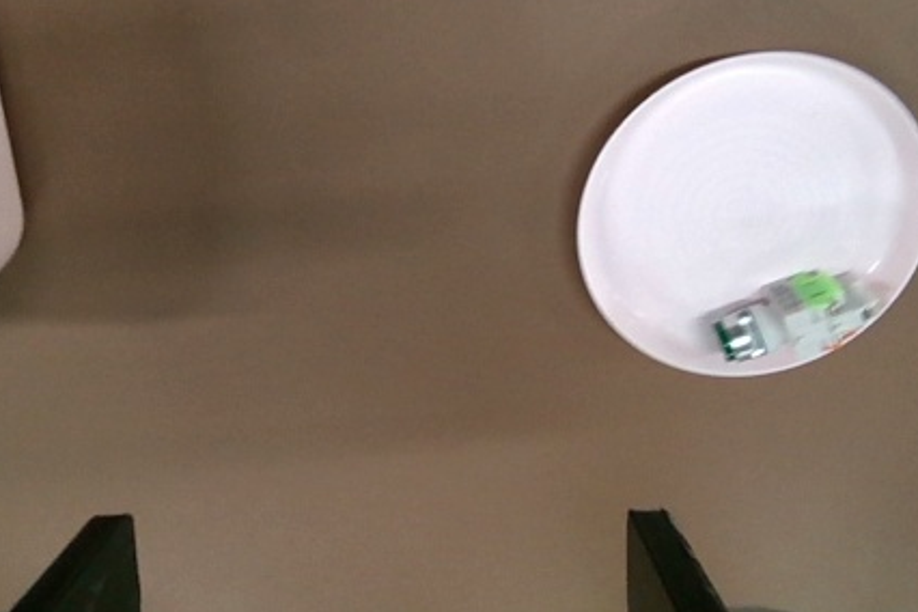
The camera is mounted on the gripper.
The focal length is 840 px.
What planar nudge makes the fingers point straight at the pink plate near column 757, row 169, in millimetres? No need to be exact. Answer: 183 millimetres to the right and 57 millimetres up
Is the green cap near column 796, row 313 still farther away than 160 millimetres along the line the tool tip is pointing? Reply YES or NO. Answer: YES
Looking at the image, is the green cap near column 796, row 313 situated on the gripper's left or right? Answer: right
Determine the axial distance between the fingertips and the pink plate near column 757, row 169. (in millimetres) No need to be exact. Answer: 285 millimetres
